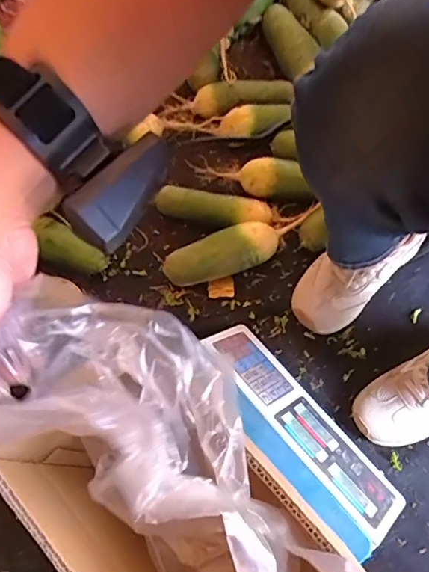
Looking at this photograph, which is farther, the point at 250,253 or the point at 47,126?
the point at 250,253

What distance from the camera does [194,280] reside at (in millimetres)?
730

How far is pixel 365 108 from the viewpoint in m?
0.296

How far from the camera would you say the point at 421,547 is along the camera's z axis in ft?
1.881

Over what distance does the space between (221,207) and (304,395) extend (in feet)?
1.000

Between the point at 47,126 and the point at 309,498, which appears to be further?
the point at 309,498

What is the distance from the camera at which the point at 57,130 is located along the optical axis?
26.8 centimetres

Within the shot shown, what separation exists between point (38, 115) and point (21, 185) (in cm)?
3.7

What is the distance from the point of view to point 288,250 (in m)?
0.754

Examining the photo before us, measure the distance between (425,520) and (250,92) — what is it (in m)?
0.688

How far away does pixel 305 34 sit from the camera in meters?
0.804

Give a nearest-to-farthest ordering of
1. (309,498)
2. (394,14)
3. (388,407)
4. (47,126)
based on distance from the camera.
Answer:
(47,126), (394,14), (309,498), (388,407)

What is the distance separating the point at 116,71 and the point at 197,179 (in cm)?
49.5

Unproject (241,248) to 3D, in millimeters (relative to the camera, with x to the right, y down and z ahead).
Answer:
(41, -51, 704)

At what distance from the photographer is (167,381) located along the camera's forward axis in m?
0.284

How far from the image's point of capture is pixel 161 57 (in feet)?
0.985

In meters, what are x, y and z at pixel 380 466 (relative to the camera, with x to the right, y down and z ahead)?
(0.229, 0.250, 0.616)

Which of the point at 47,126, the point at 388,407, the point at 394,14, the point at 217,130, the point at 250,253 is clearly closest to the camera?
the point at 47,126

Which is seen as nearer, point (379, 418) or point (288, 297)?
point (379, 418)

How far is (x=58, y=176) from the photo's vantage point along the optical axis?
11.24 inches

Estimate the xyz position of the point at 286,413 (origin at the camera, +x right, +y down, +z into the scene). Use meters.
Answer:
(0.096, 0.167, 0.605)

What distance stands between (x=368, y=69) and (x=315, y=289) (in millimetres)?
415

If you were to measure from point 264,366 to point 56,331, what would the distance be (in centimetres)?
40.8
